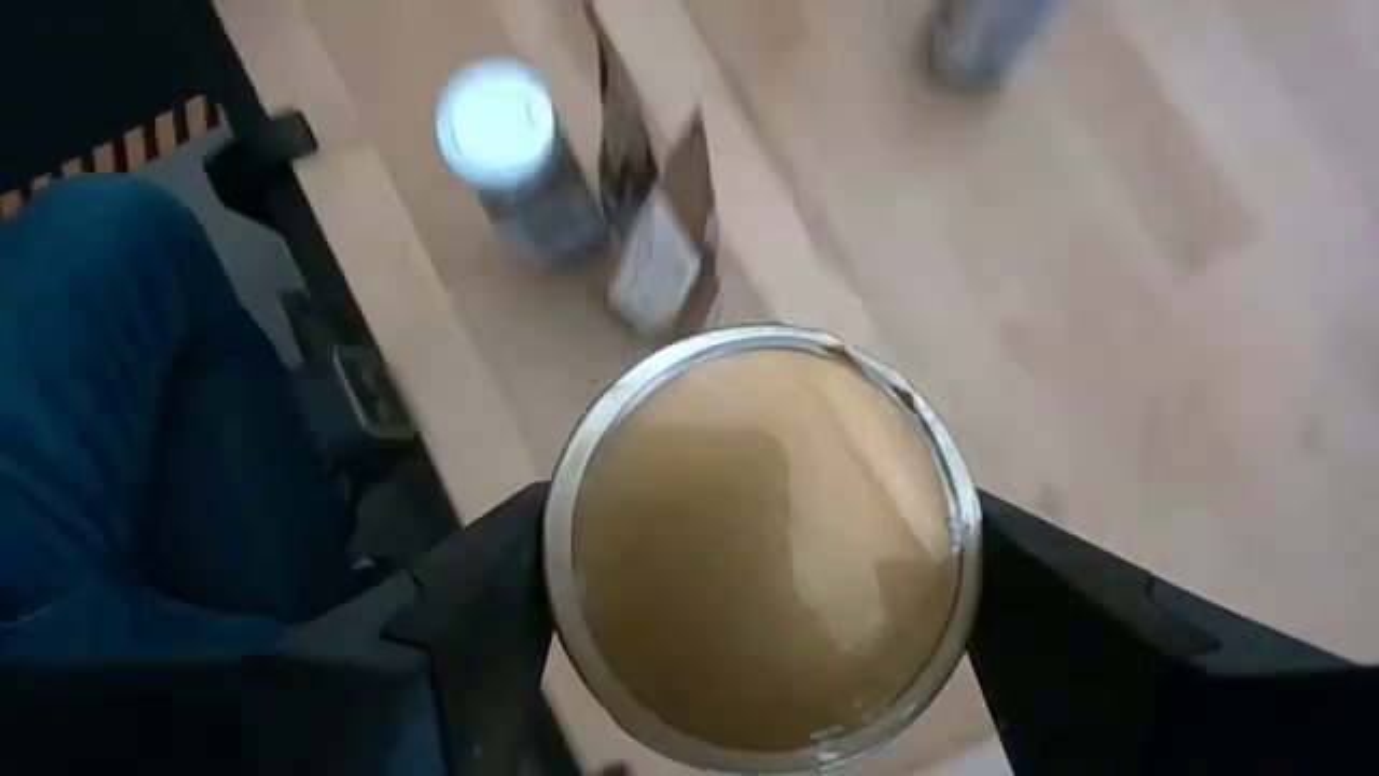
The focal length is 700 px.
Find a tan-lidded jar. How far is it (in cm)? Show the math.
Location: (763, 516)
Edge pixels: (546, 549), (979, 549)
Size in the image = 979 − 546 = 433 px
Actual size ≈ 5.5 cm
Distance from the camera = focal length × actual size / size in the image = 700 × 5.5 / 433 = 8.9 cm
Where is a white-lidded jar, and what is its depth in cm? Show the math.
Location: (505, 147)
Edge pixels: (470, 186), (566, 144)
Size in the image = √((566 − 470)² + (186 − 144)²) = 105 px
Actual size ≈ 4.0 cm
Distance from the camera = focal length × actual size / size in the image = 700 × 4.0 / 105 = 26.7 cm
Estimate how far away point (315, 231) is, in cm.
37.5
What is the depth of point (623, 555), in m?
0.087
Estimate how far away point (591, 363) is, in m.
0.357
